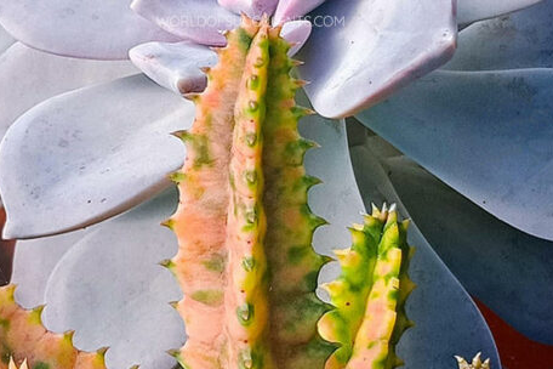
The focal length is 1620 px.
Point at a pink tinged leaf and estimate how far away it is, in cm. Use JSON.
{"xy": [90, 155], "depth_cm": 28.6}
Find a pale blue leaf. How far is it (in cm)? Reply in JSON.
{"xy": [540, 146], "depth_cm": 28.9}
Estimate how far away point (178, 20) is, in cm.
28.4
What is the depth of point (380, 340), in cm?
25.6
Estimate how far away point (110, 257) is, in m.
0.297
